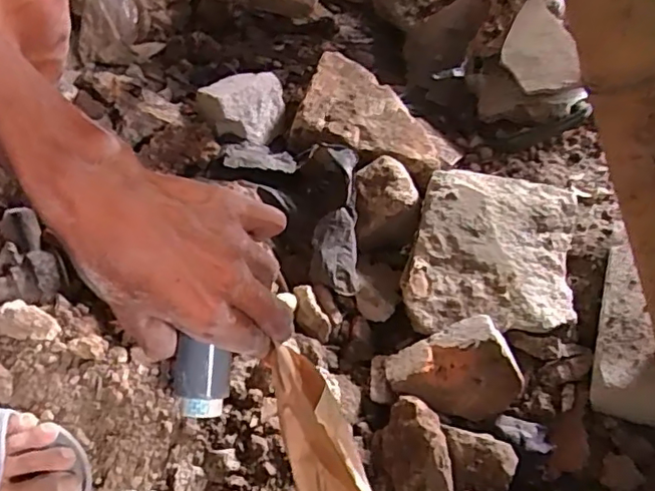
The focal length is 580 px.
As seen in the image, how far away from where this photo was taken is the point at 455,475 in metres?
0.474

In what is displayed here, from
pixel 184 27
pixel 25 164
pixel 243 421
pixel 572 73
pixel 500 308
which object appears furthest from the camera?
pixel 184 27

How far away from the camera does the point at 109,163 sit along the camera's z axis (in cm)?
28.7

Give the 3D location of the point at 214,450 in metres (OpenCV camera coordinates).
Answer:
(-0.094, 0.169, 0.479)

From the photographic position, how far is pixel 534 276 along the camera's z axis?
21.84 inches

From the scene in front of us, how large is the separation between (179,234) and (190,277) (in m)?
0.023

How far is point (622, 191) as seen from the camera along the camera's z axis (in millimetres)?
392

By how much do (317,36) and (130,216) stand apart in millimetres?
585

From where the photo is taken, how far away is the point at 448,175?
593 mm

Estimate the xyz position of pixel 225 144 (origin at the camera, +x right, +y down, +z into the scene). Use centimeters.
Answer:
(-11.0, -10.9, 62.5)

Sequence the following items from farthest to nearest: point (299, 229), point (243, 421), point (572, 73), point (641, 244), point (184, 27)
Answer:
point (184, 27) > point (572, 73) > point (299, 229) > point (243, 421) > point (641, 244)

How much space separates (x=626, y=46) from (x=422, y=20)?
1.748 feet

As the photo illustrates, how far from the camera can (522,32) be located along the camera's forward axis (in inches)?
30.38

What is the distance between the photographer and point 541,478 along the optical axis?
51.0 centimetres

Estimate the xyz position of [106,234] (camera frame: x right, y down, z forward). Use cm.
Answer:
(-10.8, -0.5, 28.5)

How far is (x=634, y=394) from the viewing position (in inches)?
19.79

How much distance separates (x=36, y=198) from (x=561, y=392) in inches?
18.49

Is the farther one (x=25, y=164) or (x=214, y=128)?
(x=214, y=128)

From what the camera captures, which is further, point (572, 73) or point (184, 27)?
point (184, 27)

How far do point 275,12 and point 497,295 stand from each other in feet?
1.654

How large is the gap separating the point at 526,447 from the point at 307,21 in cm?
60.8

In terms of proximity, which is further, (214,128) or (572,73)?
(572,73)

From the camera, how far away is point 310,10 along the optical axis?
0.790 metres
